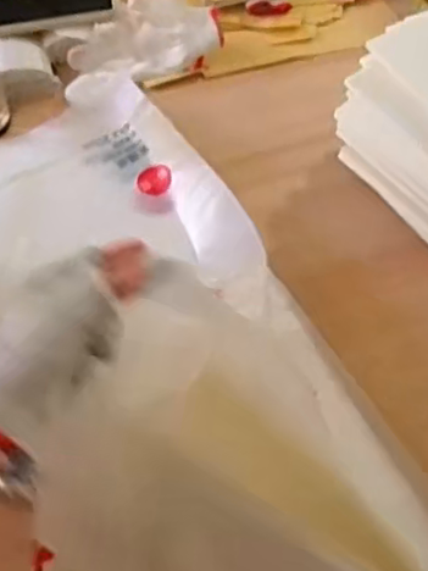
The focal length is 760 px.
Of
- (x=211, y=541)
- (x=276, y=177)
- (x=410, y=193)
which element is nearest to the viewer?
(x=211, y=541)

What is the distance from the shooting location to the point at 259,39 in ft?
3.281

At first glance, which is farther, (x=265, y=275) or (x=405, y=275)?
(x=405, y=275)

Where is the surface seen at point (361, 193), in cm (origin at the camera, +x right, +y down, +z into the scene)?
(15.9, -9.9, 80.5)

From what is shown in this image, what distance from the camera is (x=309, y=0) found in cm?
101.9

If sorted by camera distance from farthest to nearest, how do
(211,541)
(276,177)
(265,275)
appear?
(276,177) > (265,275) > (211,541)

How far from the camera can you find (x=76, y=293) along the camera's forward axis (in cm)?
44.9

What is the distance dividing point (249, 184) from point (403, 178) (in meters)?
0.172

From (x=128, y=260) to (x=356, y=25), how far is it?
0.685 meters

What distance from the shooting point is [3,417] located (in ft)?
1.430

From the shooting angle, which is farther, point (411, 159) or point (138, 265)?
point (411, 159)

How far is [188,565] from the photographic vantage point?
0.563 m

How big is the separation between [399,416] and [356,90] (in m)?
0.332

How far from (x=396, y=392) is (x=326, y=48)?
20.01 inches

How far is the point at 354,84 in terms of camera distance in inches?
30.99

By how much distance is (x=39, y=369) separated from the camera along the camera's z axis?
0.442 meters

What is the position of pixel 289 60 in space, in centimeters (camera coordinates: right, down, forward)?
(10.3, -30.9, 101.1)

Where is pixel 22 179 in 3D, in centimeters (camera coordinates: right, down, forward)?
(-21.1, -11.9, 85.6)

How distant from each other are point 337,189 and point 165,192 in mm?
187

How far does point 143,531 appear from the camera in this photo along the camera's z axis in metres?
0.559

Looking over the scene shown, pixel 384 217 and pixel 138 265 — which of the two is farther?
pixel 384 217

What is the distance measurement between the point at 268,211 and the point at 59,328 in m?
0.411

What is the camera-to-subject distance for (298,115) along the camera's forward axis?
102.6 centimetres
